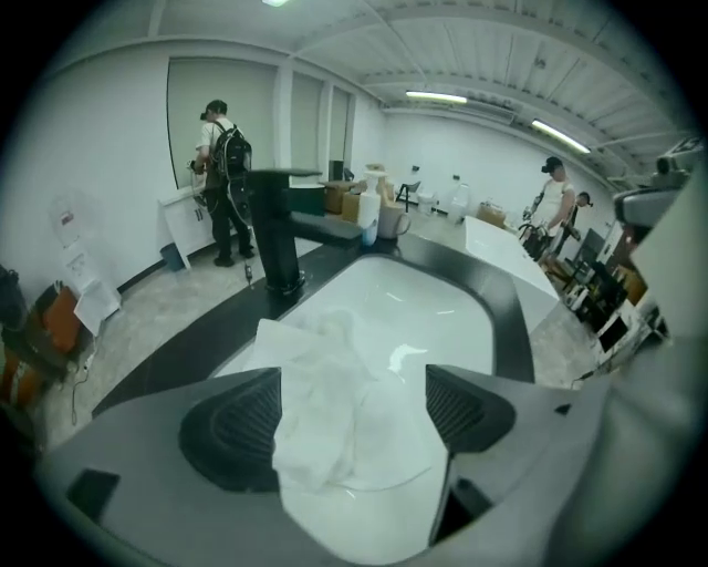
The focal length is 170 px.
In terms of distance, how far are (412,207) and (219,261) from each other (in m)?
4.269

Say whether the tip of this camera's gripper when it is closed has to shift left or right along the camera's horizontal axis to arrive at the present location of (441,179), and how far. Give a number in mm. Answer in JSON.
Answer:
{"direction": "right", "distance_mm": 2136}

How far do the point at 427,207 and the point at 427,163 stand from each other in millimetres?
1214

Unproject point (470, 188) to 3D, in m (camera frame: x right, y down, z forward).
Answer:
(2.765, -2.379, 3.298)

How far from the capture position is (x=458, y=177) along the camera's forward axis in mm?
3324

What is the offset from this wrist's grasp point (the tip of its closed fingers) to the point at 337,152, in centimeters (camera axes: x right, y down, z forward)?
(-44.6, -304.7, 303.9)

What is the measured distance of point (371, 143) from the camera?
3.499 meters

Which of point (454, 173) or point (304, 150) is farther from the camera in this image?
point (454, 173)

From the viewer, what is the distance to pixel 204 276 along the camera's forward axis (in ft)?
4.938

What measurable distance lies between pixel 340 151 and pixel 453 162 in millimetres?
2718

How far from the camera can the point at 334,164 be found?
128.85 inches

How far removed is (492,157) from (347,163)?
3.418 meters

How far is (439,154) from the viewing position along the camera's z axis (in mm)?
3269

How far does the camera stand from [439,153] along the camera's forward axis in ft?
10.682

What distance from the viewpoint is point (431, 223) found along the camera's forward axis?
3.289 m

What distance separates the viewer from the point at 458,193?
342.1 centimetres

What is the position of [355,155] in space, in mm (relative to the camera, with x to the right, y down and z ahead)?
(-45, -3059, 3343)

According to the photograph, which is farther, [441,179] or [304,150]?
[441,179]

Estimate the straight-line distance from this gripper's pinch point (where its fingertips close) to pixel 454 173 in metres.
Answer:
4.900

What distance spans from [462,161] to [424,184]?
114.7 cm

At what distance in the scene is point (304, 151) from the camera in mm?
2526

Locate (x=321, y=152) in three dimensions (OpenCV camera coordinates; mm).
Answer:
(-720, -2665, 2776)

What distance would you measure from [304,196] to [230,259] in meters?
1.398
